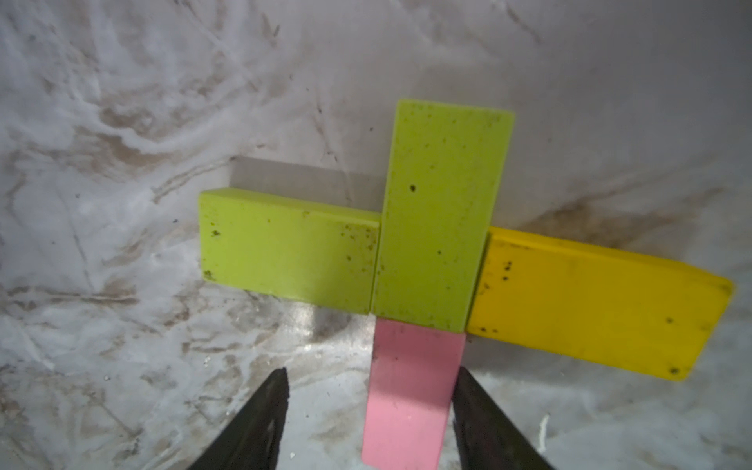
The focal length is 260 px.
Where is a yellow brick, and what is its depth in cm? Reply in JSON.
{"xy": [590, 300], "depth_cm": 7.2}
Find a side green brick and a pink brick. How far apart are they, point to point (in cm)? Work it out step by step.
Side green brick: at (288, 251), depth: about 8.3 cm
Pink brick: at (410, 390), depth: about 8.7 cm
Gap in the image plane: about 5.8 cm
Depth gap = 8.7 - 8.3 = 0.4 cm
Distance = sqrt(gap in the image plane^2 + depth gap^2) = sqrt(5.8^2 + 0.4^2) = 5.8 cm
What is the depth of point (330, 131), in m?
0.087
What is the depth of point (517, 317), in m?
0.077
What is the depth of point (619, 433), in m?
0.097
